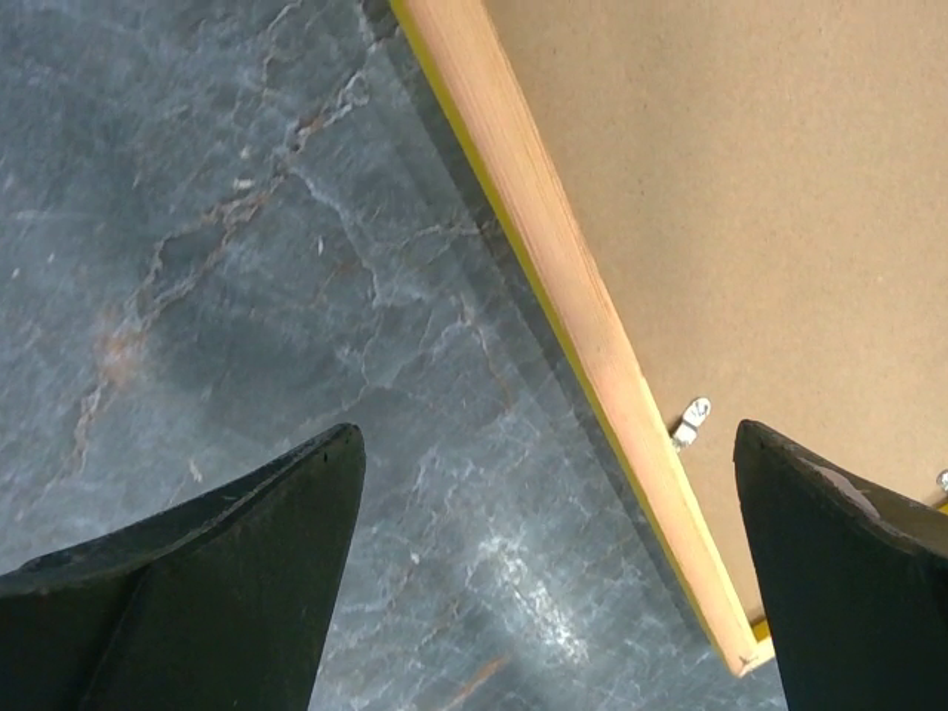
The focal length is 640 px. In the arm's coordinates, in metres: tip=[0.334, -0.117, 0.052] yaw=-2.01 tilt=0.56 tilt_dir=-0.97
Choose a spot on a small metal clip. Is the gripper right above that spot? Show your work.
Small metal clip: at (699, 408)
Where the gripper would land: (502, 363)
Error right in the image ~ 0.063 m
Error up in the image ~ -0.021 m
Image right, in the arm's axes = (cos(yaw), sin(yaw)) = (cos(-2.01), sin(-2.01)) = (-0.425, -0.905)
Image up, in the arm's axes = (-sin(yaw), cos(yaw)) = (0.905, -0.425)
Move = error right * image right + error up * image up = 0.063 * (-0.425, -0.905) + (-0.021) * (0.905, -0.425) = (-0.046, -0.048) m
New position = tip + move = (0.334, -0.117) + (-0.046, -0.048) = (0.288, -0.165) m
Length of the move = sqrt((-0.046)**2 + (-0.048)**2) = 0.066 m
Lined up (within 0.02 m)? 0.066 >= 0.02, so no
